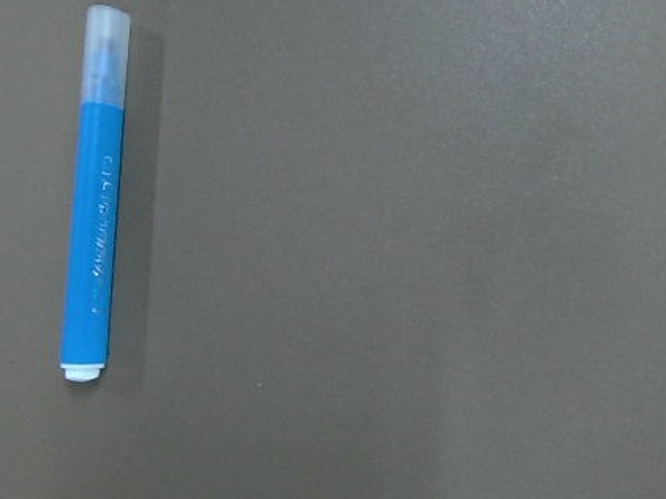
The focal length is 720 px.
<question>Quick one: depth of the point at column 156, row 123 (millimetres)? Just the number.</question>
<answer>270</answer>
<question>How far back from the lens is the point at column 434, row 312 (millimetres)? Just the number.</question>
<answer>256</answer>
<question>What's the spatial distance between the point at column 545, row 389 and the point at column 562, row 108 (millimetres)? Just the number.</question>
<answer>101</answer>
<question>Looking at this photo, what's the depth of the point at column 562, row 108 (millimetres)? Just the number.</question>
<answer>257</answer>
